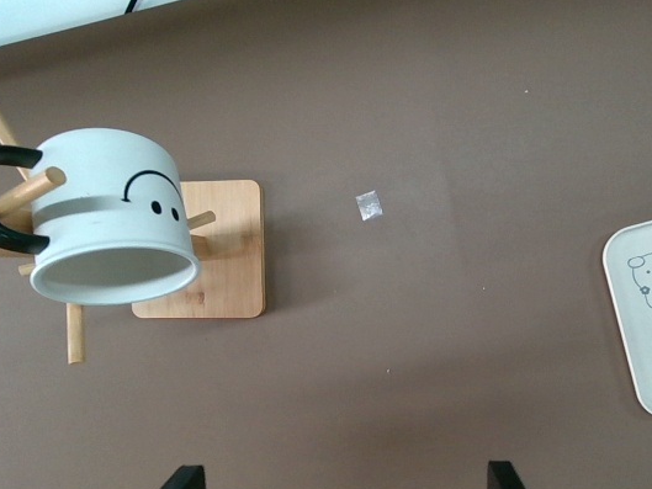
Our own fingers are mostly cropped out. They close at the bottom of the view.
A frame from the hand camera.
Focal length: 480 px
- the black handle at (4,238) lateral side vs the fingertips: left
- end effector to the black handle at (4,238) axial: 9 cm
